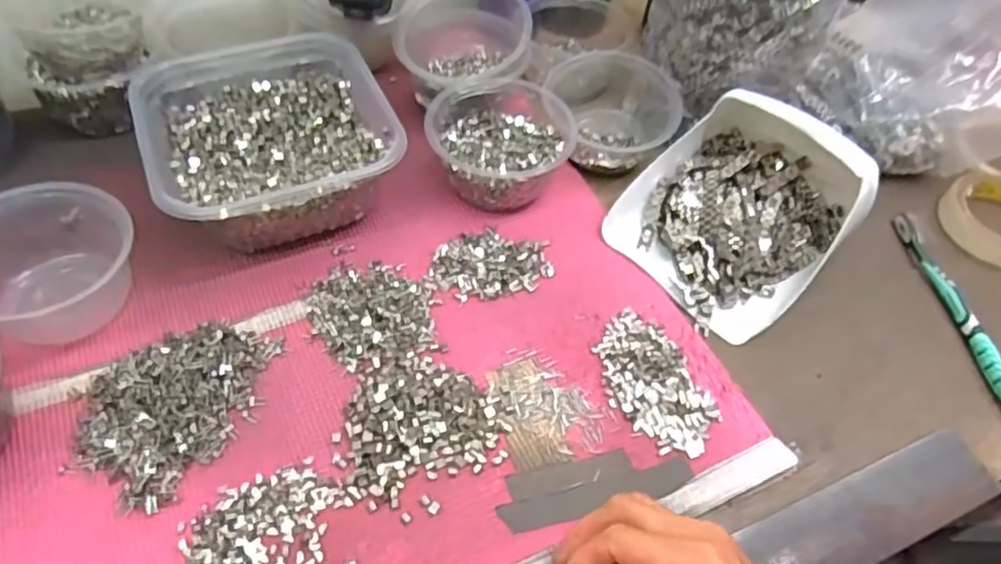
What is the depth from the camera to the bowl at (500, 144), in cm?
54.0
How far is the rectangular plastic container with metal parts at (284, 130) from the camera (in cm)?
51.2
